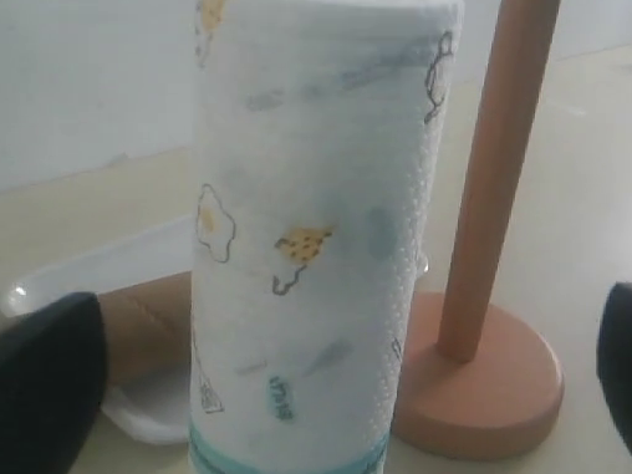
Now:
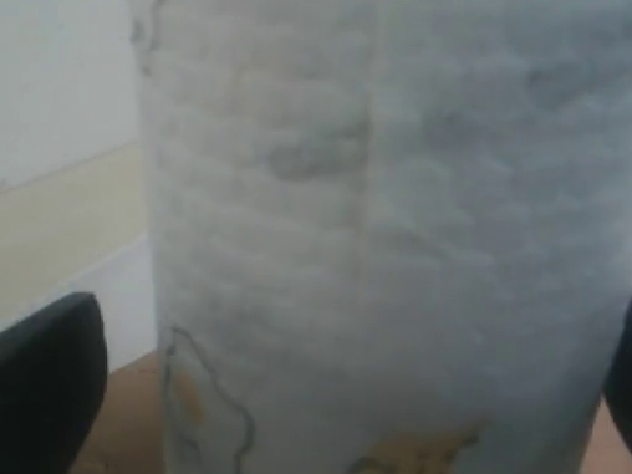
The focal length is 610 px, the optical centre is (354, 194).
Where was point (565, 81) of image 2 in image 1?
[338, 81]
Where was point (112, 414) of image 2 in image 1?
[179, 299]
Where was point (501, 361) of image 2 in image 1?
[321, 197]
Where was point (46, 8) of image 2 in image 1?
[178, 32]
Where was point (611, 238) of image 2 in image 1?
[373, 151]
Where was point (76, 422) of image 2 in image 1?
on the gripper
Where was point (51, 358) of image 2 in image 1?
on the gripper
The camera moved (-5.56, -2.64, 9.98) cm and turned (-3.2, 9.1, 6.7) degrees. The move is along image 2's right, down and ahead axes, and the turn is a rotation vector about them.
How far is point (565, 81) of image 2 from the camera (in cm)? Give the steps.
Same point in image 1: (338, 81)
Lens distortion: small
Corrected for the turn = (338, 81) rotated by (3.2, -9.1, -6.7) degrees = (224, 51)
Shift in x = 224 - 565 = -341 px
Pixels from centre = 224 - 354 = -130 px
Depth = (focal length * move right - pixels from centre * move ahead) / shift = (610 * (-5.56) - (-130) * 9.98) / (-341) = (-3391.6 - (-1297.4)) / (-341) = -2094.2 / (-341) = 6.1 cm
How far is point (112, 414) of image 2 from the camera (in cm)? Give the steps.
Same point in image 1: (179, 299)
Lens distortion: small
Corrected for the turn = (179, 299) rotated by (3.2, -9.1, -6.7) degrees = (83, 296)
Shift in y = 296 - 414 = -118 px
Pixels from centre = 296 - 194 = 102 px
Depth = (focal length * move down - pixels from centre * move ahead) / shift = (610 * (-2.64) - 102 * 9.98) / (-118) = (-1610.4 - 1017.96) / (-118) = -2628.36 / (-118) = 22.3 cm
